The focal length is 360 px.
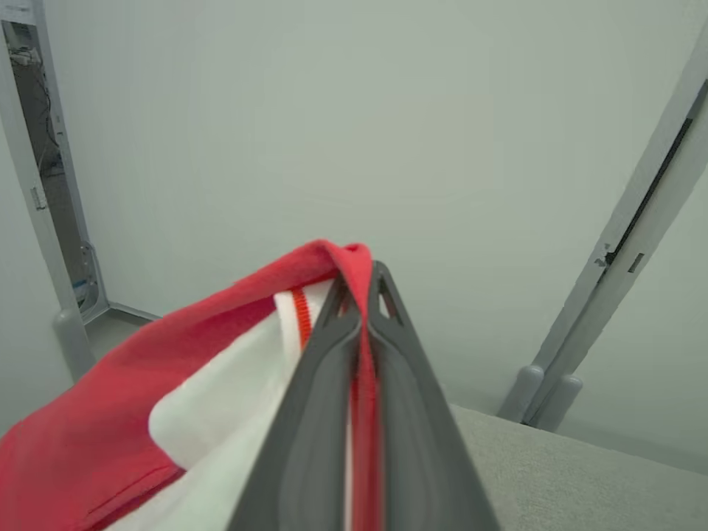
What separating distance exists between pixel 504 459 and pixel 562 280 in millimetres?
332

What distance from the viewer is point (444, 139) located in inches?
20.37

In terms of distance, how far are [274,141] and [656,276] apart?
2.068 ft

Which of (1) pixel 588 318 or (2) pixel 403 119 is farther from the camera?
(1) pixel 588 318

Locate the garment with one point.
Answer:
[123, 399]

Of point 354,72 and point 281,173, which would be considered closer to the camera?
point 354,72

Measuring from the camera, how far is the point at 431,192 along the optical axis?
561mm

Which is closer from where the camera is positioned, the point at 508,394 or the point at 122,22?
the point at 122,22

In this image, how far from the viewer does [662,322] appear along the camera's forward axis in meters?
0.56

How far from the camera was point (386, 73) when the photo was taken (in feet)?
1.61

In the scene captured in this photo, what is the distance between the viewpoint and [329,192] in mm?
610

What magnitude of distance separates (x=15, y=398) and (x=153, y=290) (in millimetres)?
348

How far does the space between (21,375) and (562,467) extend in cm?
76.3

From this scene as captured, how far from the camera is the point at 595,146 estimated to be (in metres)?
0.47

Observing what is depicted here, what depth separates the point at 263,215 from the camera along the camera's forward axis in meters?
0.67

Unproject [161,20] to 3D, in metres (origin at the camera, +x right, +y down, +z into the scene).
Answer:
(-0.304, -0.387, 0.536)

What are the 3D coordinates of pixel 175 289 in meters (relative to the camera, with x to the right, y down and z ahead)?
(-0.419, 0.055, 0.835)

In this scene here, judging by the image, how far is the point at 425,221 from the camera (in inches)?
23.12
